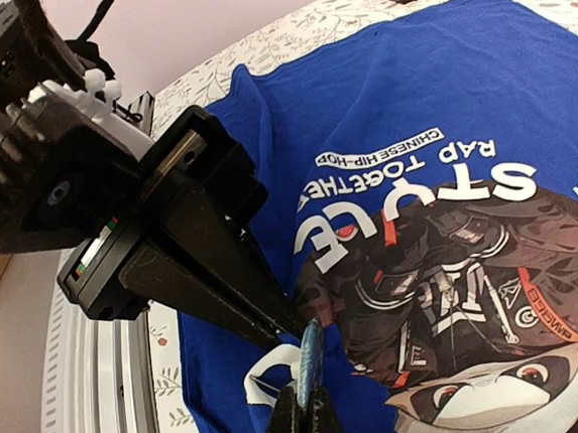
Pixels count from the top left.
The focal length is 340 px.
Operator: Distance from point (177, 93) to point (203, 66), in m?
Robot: approx 0.071 m
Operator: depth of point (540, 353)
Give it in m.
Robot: Estimated at 0.110 m.
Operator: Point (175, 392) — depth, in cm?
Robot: About 18.1 cm from the camera.
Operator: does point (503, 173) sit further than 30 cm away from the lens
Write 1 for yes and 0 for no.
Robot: 0
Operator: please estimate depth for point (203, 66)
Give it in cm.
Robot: Its depth is about 54.2 cm.
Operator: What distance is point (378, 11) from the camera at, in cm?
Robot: Close to 39.8 cm.
